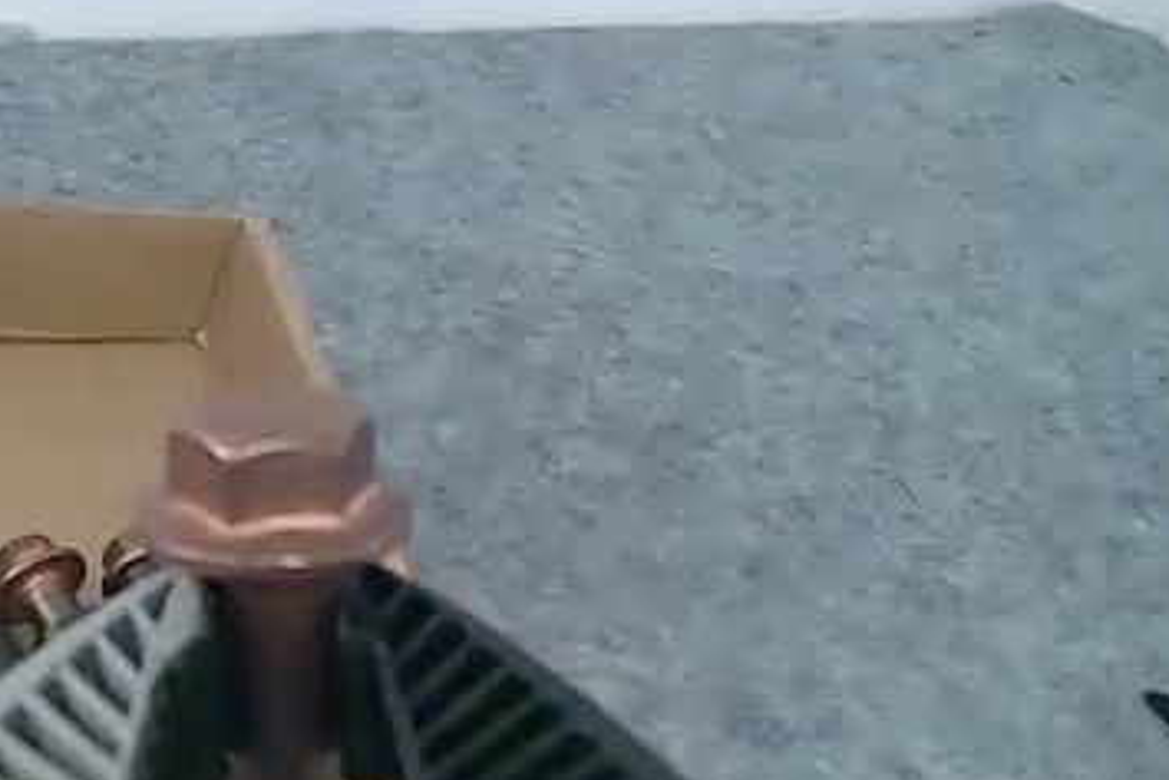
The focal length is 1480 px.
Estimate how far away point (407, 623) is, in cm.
10.8
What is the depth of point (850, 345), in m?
0.448
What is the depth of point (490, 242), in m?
0.441
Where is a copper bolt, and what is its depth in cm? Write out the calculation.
Pixel: (34, 576)
Edges: (16, 625), (57, 542)
Size in pixels = sqrt((57 - 16)**2 + (625 - 542)**2) = 93 px
Actual size ~ 1.7 cm
Depth = focal length * actual size / size in pixels = 1480 * 1.7 / 93 = 27.1 cm
